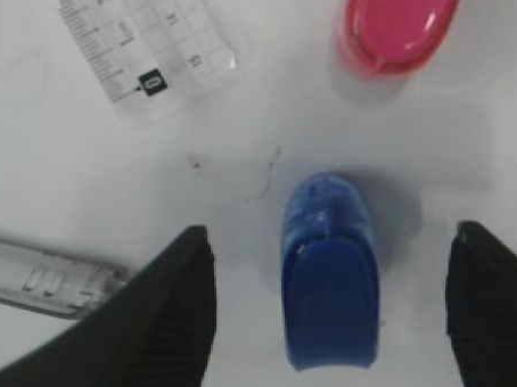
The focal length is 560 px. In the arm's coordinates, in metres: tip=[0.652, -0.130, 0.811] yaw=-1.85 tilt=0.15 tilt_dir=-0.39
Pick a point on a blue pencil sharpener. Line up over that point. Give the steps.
Blue pencil sharpener: at (329, 274)
Going straight down, the gripper lands at: (328, 240)
Error right in the picture: about 0.000 m
Error up in the picture: about 0.000 m
Picture right, in the arm's axes = (cos(yaw), sin(yaw)) = (cos(-1.85), sin(-1.85)) = (-0.276, -0.961)
Picture up, in the arm's axes = (-sin(yaw), cos(yaw)) = (0.961, -0.276)
Move = error right * picture right + error up * picture up = 0.000 * (-0.276, -0.961) + 0.000 * (0.961, -0.276) = (0.000, 0.000) m
Goal = tip + move = (0.652, -0.130) + (0.000, 0.000) = (0.652, -0.130) m
Length of the move = sqrt(0.000^2 + 0.000^2) = 0.000 m
Already lined up (within 0.02 m)? 0.000 < 0.02, so yes
